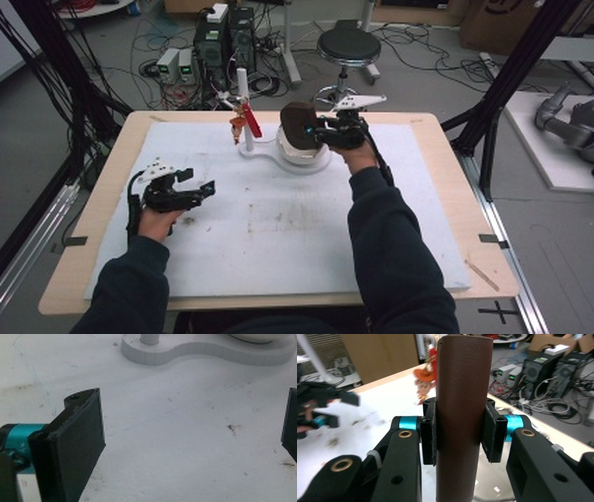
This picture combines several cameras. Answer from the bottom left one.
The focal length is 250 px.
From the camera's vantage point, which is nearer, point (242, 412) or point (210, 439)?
point (210, 439)

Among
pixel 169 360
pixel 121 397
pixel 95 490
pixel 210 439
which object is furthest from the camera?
pixel 169 360

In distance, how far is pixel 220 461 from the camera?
18.0 cm

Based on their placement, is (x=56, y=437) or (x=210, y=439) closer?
(x=56, y=437)

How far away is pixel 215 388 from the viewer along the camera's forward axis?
0.24 m

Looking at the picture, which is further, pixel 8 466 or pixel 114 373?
pixel 114 373

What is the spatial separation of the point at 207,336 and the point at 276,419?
128 millimetres

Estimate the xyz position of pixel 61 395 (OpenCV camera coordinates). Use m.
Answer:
(-0.070, -0.019, 0.210)

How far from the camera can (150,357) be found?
0.25m

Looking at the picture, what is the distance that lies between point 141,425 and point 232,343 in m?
0.17

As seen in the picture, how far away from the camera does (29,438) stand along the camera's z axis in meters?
0.07

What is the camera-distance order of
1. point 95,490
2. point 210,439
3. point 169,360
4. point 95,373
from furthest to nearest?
1. point 169,360
2. point 95,373
3. point 210,439
4. point 95,490

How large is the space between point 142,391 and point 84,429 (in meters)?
0.14

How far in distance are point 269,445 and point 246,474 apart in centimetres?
3.9

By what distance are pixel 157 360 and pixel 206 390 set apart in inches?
2.34

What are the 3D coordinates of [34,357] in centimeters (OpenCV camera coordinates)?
(-10.6, -5.7, 24.3)

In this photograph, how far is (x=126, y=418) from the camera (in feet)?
0.66

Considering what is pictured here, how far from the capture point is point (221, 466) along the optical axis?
0.581 ft

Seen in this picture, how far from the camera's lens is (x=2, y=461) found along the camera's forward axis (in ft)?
0.22

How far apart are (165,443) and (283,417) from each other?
0.389 ft

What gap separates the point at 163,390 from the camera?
0.23 metres

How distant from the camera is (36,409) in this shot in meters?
0.20

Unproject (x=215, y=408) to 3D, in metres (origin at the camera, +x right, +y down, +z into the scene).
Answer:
(0.059, -0.009, 0.220)
